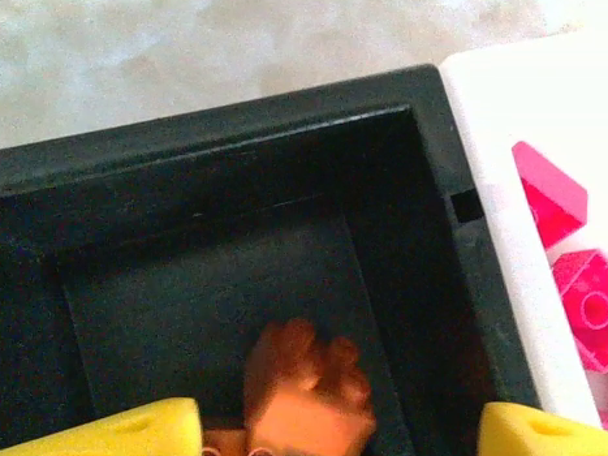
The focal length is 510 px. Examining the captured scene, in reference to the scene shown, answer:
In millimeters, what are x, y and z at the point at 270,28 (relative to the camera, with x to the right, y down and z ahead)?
(-13, -76, 199)

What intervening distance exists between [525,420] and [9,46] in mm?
196

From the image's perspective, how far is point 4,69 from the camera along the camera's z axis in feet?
0.597

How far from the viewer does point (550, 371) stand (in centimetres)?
11.1

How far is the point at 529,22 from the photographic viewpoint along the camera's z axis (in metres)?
0.217

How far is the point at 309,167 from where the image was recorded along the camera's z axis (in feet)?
0.463

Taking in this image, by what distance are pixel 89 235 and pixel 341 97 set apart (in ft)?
0.275

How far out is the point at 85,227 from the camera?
139 mm

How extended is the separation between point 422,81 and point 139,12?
4.85 inches

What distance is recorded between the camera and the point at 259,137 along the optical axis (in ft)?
0.363

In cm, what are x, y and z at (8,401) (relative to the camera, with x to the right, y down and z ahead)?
(-6.2, 3.7, 11.0)

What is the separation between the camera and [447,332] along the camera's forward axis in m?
0.127

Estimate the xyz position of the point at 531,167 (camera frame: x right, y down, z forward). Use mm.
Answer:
(77, -20, 168)

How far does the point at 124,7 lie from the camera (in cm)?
19.2

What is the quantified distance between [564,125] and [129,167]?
0.177 m

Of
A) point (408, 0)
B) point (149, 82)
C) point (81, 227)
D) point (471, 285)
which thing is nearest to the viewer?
point (471, 285)

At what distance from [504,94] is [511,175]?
0.020m

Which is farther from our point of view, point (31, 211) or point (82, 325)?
point (82, 325)

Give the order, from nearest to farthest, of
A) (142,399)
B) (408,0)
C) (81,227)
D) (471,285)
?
(471,285)
(81,227)
(142,399)
(408,0)

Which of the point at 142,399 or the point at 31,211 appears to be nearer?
the point at 31,211

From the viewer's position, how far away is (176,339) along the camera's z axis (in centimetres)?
17.3

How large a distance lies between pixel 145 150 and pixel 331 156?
0.166 feet

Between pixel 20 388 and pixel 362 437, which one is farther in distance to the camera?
pixel 362 437
